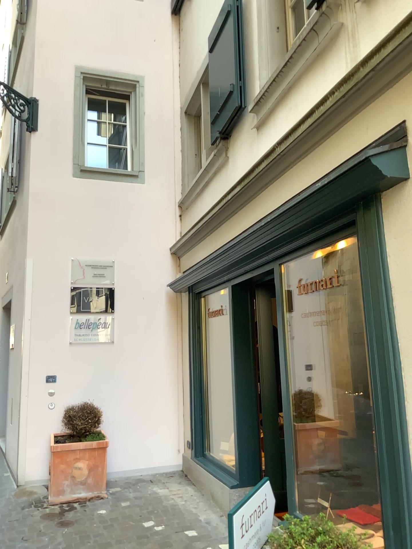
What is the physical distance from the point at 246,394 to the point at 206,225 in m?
1.62

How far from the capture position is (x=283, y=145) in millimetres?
2842

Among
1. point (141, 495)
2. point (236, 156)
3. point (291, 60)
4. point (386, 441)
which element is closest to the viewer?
point (386, 441)

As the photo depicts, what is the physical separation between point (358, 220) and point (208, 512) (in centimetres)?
305

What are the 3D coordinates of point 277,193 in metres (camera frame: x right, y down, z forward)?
(0.48, -0.55, 3.12)

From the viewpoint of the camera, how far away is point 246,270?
3756mm

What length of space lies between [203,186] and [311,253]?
2243 millimetres

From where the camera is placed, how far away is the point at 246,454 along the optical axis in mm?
4031

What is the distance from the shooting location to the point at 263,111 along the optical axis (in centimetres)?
342

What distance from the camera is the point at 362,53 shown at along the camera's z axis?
2238 millimetres

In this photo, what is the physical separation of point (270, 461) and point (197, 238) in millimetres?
2434

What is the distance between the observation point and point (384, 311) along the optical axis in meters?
2.09

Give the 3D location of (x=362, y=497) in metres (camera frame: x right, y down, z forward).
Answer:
(1.25, 1.80, 3.67)

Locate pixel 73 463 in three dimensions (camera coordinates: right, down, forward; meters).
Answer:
(-1.31, 1.86, 4.47)

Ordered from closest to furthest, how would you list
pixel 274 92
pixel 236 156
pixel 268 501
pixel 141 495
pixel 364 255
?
pixel 268 501, pixel 364 255, pixel 274 92, pixel 236 156, pixel 141 495

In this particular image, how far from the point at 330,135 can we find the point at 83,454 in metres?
3.73

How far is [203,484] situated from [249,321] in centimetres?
169

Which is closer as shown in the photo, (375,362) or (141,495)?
(375,362)

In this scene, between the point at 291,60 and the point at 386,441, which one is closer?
the point at 386,441

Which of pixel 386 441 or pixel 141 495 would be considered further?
pixel 141 495

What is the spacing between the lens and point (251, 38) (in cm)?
378

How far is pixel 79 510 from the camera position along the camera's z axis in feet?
13.7

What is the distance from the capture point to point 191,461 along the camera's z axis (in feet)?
15.9
